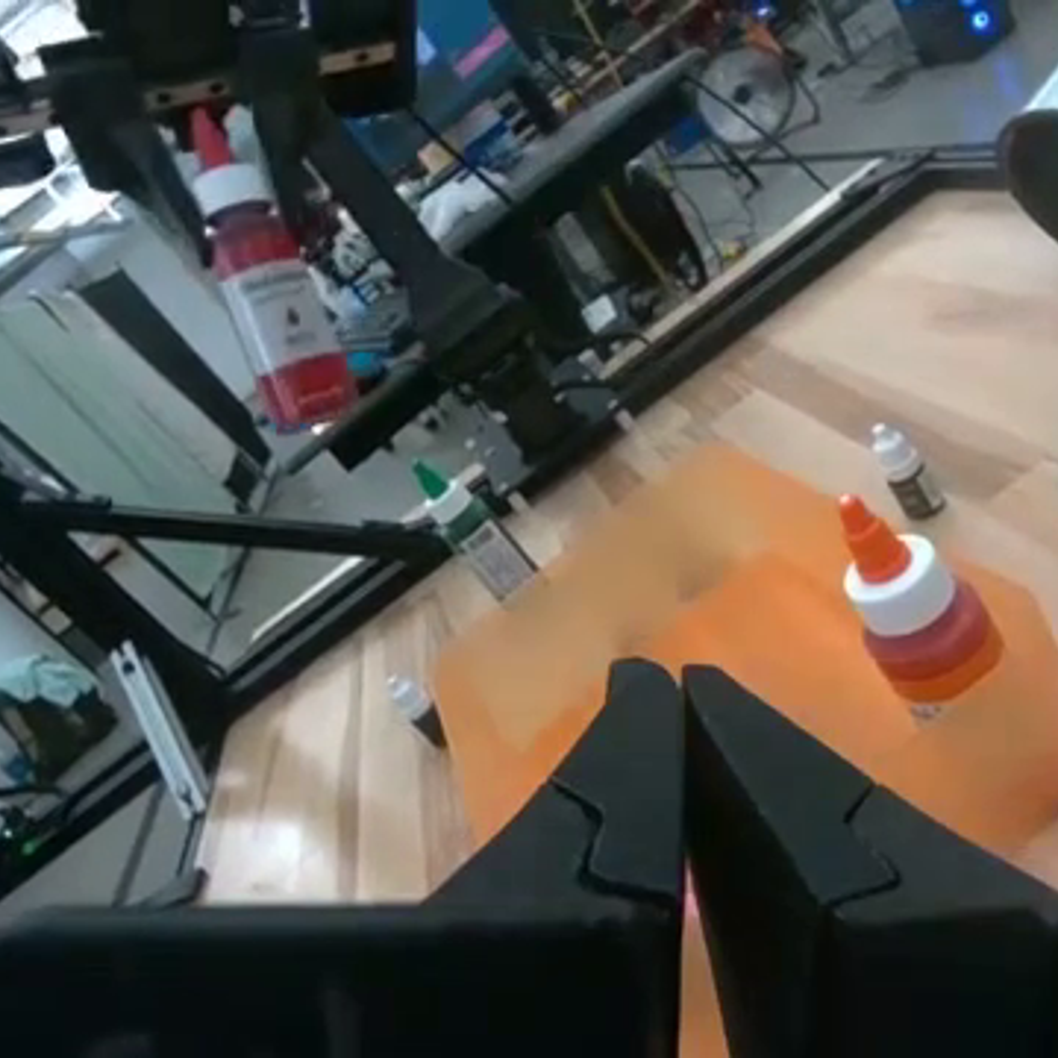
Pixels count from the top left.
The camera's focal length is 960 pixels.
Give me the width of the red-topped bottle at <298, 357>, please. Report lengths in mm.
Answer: ~30 mm
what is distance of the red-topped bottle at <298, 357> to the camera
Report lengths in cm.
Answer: ~35.0 cm
